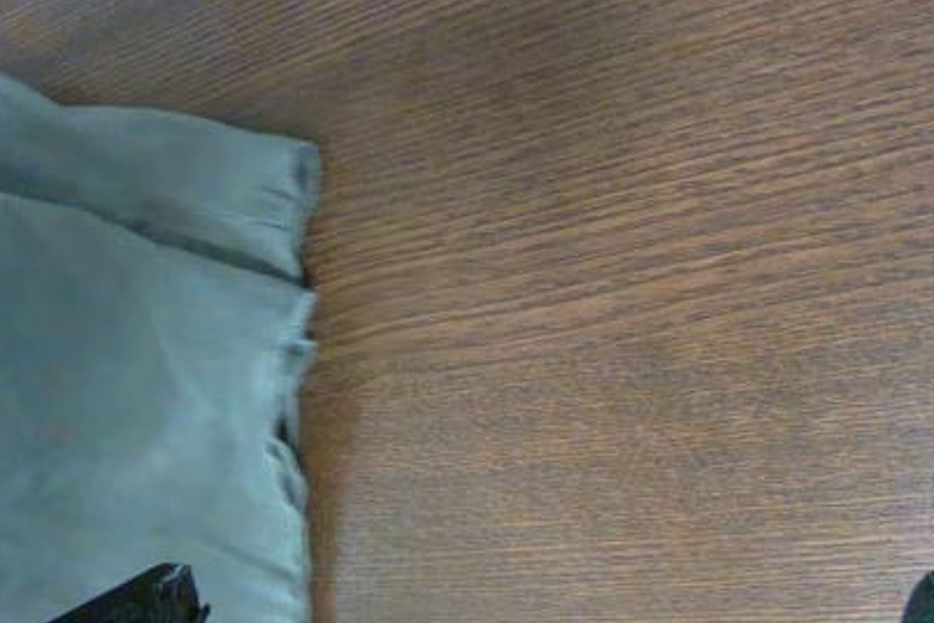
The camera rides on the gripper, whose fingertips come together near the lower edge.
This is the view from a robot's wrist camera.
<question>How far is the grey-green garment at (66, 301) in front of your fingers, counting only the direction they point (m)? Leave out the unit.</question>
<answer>0.183</answer>
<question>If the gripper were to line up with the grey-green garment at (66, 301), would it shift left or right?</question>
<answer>left</answer>
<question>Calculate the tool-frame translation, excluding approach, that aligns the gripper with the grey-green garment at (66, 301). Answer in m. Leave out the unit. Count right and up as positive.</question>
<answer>-0.182, -0.034</answer>
